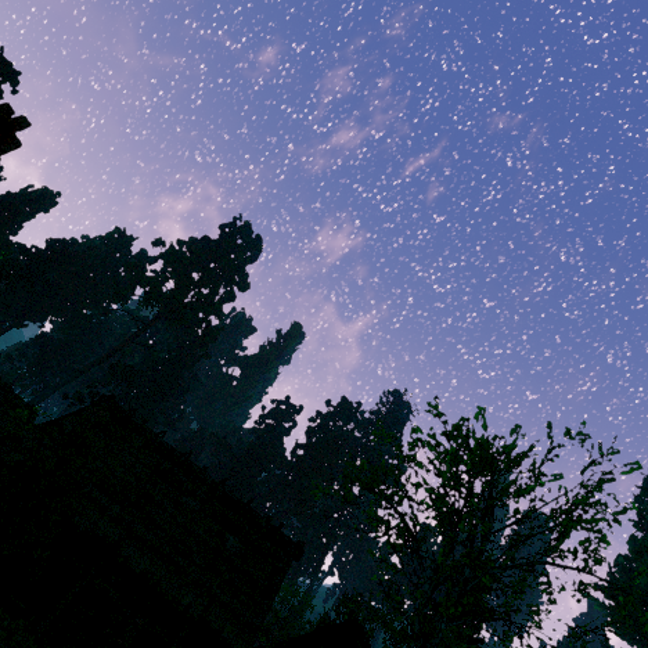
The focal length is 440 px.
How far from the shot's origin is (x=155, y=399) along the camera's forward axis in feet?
241

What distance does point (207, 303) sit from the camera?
75350 millimetres

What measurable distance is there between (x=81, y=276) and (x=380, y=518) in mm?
71970

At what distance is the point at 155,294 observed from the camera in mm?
69452

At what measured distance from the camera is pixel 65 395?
65.0m

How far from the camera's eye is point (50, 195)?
3058 inches

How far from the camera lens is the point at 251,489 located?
246 feet

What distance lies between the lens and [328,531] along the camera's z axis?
2953 inches

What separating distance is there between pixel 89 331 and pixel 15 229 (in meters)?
19.7

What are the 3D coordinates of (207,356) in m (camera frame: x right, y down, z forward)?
(-19.34, 5.70, 76.04)

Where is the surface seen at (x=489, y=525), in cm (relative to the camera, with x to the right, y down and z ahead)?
(566, 688, 1446)

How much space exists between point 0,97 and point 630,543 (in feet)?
379

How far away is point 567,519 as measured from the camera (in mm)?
17611

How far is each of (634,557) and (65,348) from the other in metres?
99.5

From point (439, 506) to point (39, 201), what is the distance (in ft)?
273

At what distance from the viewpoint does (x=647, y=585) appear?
192 ft

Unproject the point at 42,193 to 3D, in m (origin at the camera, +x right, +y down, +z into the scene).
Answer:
(-45.20, -20.92, 76.06)

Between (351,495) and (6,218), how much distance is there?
78.0 m
